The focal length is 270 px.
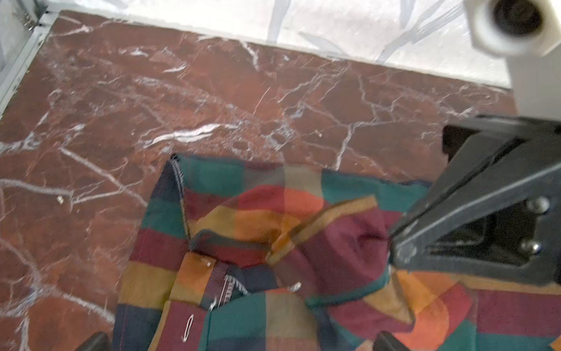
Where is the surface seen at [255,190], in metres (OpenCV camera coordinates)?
(-0.030, 0.016, 0.297)

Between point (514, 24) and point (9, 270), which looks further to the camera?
point (9, 270)

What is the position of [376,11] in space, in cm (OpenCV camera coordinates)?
(14.6, -24.0, 47.2)

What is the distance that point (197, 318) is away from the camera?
8.87 inches

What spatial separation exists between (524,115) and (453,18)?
400mm

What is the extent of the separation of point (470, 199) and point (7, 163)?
40.4 cm

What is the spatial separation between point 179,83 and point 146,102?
0.054 metres

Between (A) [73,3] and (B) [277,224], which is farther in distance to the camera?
(A) [73,3]

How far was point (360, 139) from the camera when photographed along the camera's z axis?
408 millimetres

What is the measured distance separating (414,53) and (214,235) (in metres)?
0.486

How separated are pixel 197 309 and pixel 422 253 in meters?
0.184

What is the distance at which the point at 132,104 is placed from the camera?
1.101 ft

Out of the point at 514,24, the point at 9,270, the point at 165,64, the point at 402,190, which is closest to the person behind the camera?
the point at 514,24

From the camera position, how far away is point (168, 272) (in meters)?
0.245

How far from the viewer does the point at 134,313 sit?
22.1 centimetres

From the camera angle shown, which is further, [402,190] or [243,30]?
[243,30]

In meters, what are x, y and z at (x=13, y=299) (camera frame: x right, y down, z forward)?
(-0.241, 0.104, 0.205)

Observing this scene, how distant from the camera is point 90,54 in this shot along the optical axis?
0.357 metres

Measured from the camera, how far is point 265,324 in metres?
0.239

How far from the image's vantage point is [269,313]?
0.800ft

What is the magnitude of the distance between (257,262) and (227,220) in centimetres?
5.9

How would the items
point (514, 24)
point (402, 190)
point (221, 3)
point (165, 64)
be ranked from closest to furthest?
point (514, 24) < point (402, 190) < point (165, 64) < point (221, 3)

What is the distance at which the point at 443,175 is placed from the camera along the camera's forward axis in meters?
0.157
